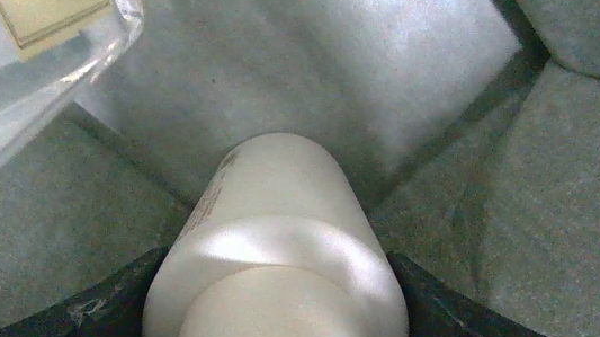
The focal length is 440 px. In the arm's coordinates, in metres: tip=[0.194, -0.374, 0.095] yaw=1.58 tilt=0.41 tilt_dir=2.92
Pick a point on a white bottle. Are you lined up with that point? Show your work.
White bottle: pixel (276, 318)
Where the gripper would land: (260, 170)
Gap right in the image ≈ -0.005 m (measured parallel to the ground, though from here the point appears right of the landing spot)
Gap up in the image ≈ 0.029 m (measured parallel to the ground, though from here the point appears below the landing spot)
Image right, in the arm's axes = (cos(yaw), sin(yaw)) = (cos(1.58), sin(1.58)) = (-0.009, 1.000)
Image up, in the arm's axes = (-sin(yaw), cos(yaw)) = (-1.000, -0.009)
Move = gap right · image right + gap up · image up = -0.005 · (-0.009, 1.000) + 0.029 · (-1.000, -0.009) = (-0.029, -0.005) m
Goal = tip + move = (0.194, -0.374) + (-0.029, -0.005) = (0.165, -0.379) m
Length of the move = √((-0.029)² + (-0.005)²) = 0.029 m
Lined up (within 0.02 m)? 0.029 ≥ 0.02, so no
